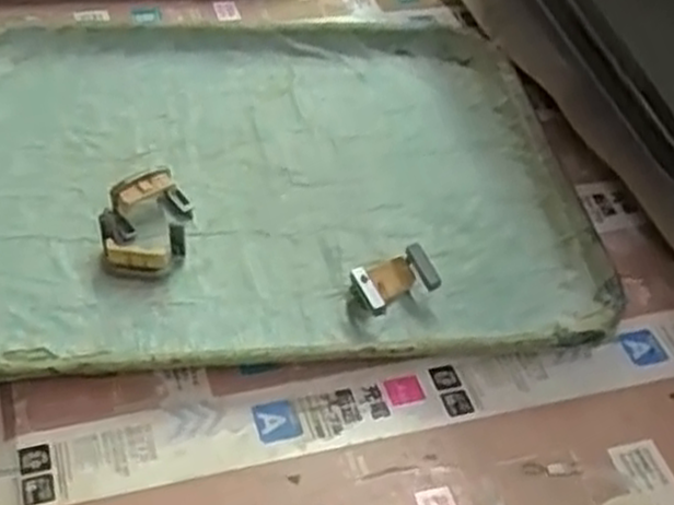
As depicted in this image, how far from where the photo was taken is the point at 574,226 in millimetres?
482

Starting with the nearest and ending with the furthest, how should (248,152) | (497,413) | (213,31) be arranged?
1. (497,413)
2. (248,152)
3. (213,31)

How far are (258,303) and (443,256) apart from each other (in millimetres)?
104

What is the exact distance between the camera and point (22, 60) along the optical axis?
0.51 metres

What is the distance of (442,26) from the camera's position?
23.64 inches

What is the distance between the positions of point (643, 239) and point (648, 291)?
0.127ft

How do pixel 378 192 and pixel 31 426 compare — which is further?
pixel 378 192

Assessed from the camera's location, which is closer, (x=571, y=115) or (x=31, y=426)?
(x=31, y=426)

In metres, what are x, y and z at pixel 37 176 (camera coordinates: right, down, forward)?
(-0.163, -0.042, 0.468)

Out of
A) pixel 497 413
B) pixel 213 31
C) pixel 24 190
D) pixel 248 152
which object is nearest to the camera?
pixel 497 413

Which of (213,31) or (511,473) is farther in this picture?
(213,31)

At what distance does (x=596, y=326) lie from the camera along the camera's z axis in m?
0.43

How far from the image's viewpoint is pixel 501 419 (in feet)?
1.35

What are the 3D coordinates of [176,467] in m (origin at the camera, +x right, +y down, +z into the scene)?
(-0.069, 0.092, 0.371)

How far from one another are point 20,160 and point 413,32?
10.56 inches

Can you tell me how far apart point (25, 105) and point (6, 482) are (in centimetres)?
23.7

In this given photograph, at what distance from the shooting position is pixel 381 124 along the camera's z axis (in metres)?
0.53

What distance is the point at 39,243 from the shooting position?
433 mm

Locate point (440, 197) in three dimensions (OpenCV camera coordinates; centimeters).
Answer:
(5.7, -3.1, 49.5)

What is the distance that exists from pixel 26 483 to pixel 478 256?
9.98 inches

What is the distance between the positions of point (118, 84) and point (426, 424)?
27.4cm

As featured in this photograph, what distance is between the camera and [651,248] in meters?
0.50

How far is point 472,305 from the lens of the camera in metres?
0.45
